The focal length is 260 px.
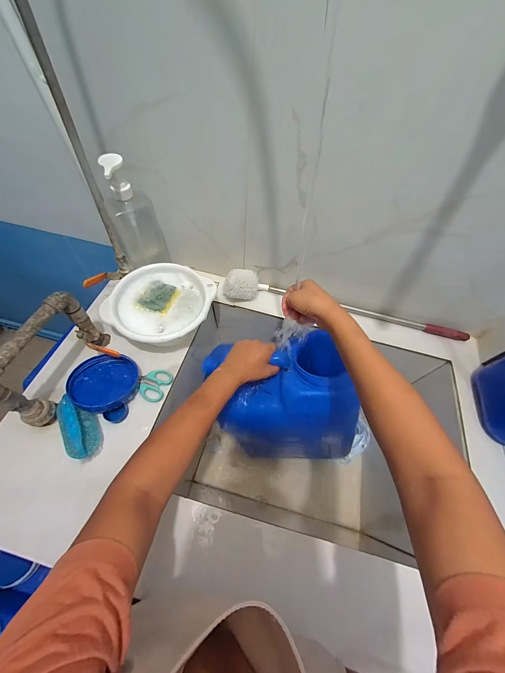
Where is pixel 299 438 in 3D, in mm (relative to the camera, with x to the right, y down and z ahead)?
(114, 248, 624)

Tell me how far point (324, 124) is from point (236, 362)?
40.0cm

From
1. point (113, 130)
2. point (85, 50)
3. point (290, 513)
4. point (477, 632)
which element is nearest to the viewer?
point (477, 632)

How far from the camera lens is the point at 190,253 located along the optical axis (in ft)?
2.10

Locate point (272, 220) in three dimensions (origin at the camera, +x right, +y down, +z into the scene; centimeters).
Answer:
(4.1, -23.7, 52.6)

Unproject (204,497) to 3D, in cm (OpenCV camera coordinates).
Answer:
(-14.4, 48.3, 77.1)

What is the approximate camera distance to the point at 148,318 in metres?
0.54

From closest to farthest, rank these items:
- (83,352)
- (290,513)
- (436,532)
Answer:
(436,532) → (83,352) → (290,513)

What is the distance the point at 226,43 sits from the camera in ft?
1.14

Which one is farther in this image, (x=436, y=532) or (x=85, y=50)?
(x=85, y=50)

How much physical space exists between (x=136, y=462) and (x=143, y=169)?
1.807 feet

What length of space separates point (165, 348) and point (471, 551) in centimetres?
53.5

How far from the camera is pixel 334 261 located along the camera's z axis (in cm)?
63.4

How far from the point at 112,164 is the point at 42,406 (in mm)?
433

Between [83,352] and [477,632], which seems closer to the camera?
[477,632]

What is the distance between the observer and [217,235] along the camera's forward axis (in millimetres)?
603

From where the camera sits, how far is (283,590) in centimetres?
38.3

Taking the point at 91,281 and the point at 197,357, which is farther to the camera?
the point at 197,357

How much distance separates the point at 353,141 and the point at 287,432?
570mm

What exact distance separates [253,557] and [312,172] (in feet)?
2.09

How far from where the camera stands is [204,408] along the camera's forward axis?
38.6 centimetres

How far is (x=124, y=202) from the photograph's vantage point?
1.635 ft

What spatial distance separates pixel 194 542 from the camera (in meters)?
0.41
